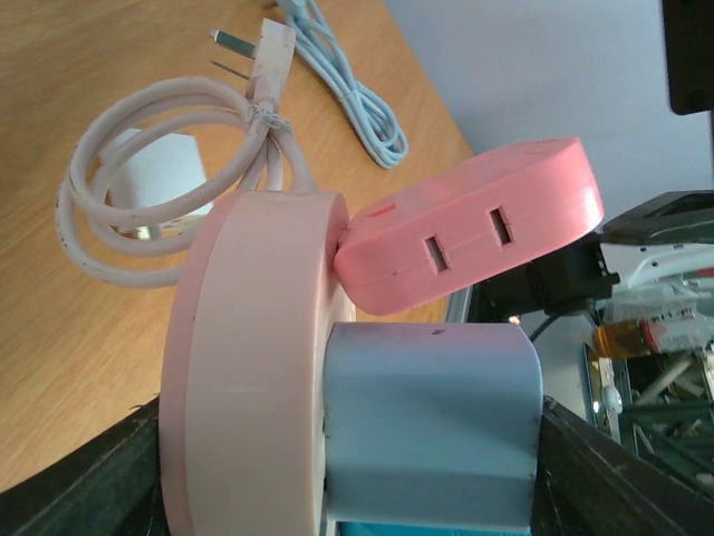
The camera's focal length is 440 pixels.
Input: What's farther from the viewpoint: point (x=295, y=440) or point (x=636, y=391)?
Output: point (x=636, y=391)
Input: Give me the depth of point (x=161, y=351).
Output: approx. 238 mm
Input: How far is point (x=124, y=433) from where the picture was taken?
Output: approx. 72 mm
